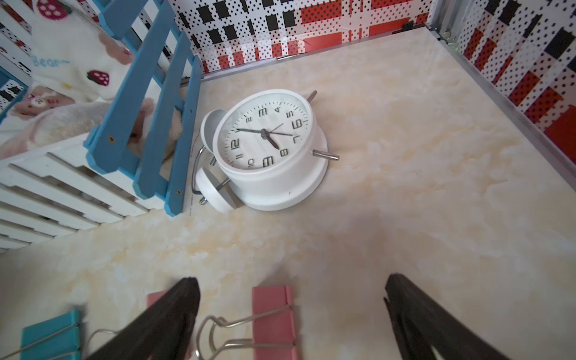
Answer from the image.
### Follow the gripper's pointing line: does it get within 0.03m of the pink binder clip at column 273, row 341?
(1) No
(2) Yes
(1) No

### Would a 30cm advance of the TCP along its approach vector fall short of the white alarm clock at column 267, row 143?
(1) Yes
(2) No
(2) No

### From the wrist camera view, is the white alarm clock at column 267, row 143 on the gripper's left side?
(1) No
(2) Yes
(2) Yes

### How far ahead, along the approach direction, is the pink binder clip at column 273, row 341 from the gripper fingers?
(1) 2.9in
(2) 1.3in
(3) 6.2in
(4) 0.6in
(4) 0.6in

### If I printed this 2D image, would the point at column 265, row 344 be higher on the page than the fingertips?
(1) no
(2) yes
(1) no

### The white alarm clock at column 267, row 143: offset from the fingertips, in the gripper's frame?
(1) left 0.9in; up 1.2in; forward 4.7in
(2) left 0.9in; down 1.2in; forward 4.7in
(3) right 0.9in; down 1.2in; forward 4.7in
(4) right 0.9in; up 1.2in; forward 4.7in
(1) left 0.9in; up 1.2in; forward 4.7in

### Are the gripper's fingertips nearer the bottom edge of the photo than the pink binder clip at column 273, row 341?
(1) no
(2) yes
(1) no

